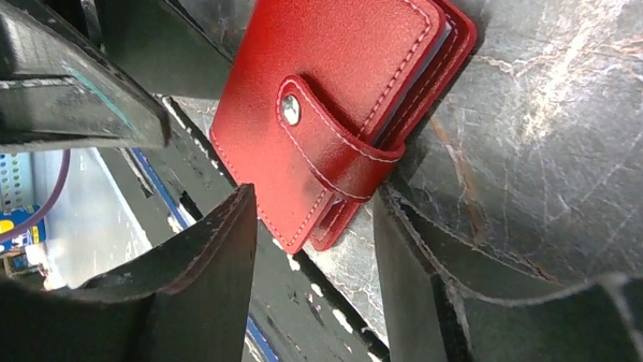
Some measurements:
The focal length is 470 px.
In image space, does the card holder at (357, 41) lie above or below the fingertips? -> above
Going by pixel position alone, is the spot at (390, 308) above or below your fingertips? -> below
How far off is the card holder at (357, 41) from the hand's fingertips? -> 2.0 in
